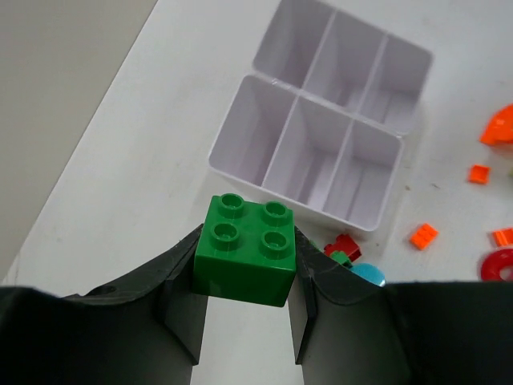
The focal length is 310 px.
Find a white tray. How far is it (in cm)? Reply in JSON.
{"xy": [316, 123], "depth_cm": 32.1}
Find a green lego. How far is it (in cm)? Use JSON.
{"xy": [244, 260], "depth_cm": 10.1}
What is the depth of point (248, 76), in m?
0.282
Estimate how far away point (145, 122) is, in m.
0.480
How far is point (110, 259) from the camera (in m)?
0.429
